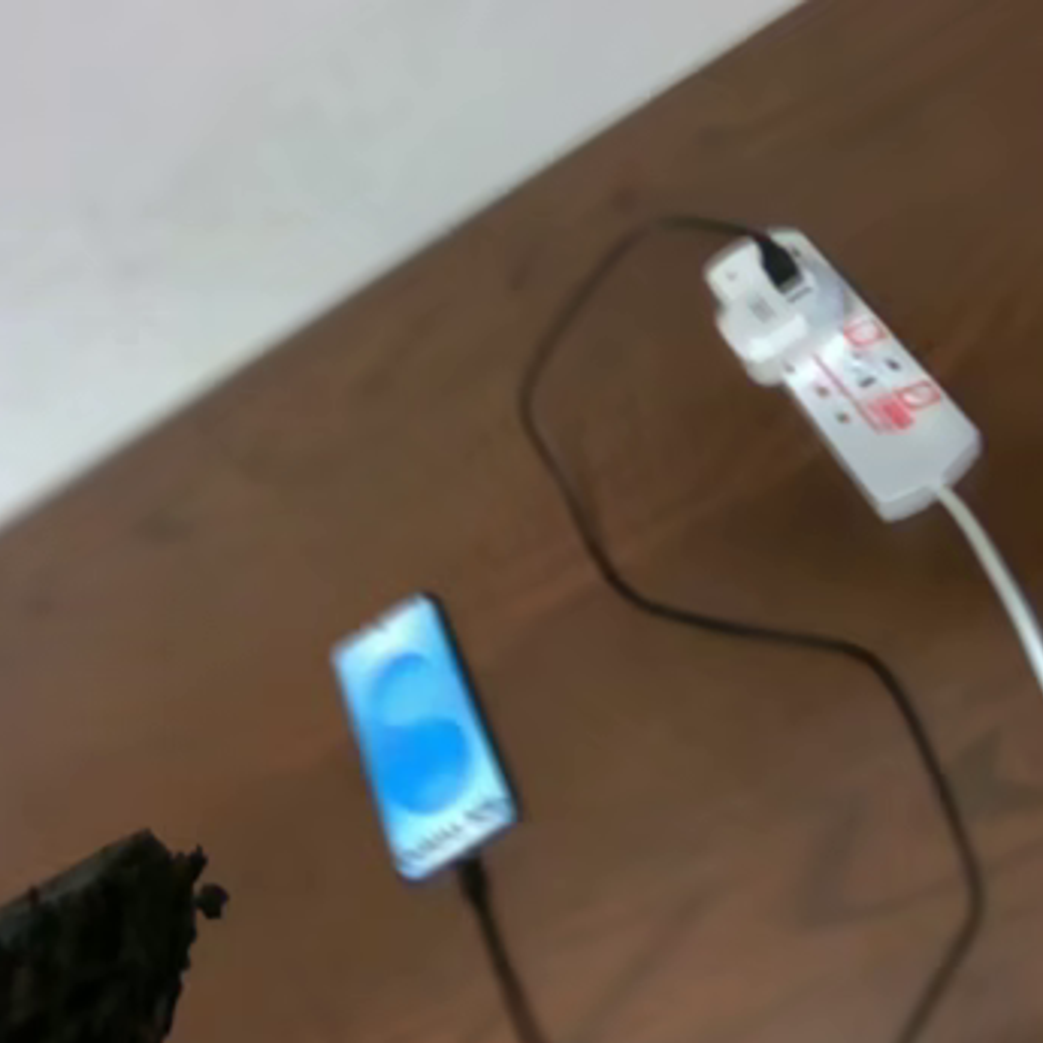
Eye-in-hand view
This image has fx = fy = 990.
Q1. If a robot wrongly reported which side of the white adapter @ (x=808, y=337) the phone is on, what did it report, left or right?
[A] right [B] left
A1. [A]

Q2. A tray lid slides in from the camera's right side. Which is hidden first: the phone or the white adapter?
[A] the white adapter [B] the phone
A2. [A]

